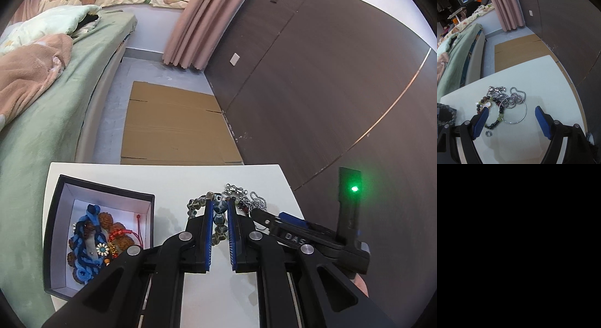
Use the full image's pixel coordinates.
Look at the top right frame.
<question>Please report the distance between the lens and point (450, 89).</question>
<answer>roughly 11.3 inches</answer>
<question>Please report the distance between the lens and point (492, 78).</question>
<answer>roughly 7.4 inches</answer>
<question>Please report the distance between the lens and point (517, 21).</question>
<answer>roughly 44.7 inches</answer>
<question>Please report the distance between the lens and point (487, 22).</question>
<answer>roughly 41.9 inches</answer>
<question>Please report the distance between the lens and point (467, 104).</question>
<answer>roughly 6.5 inches</answer>
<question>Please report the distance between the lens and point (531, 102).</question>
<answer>roughly 5.5 inches</answer>
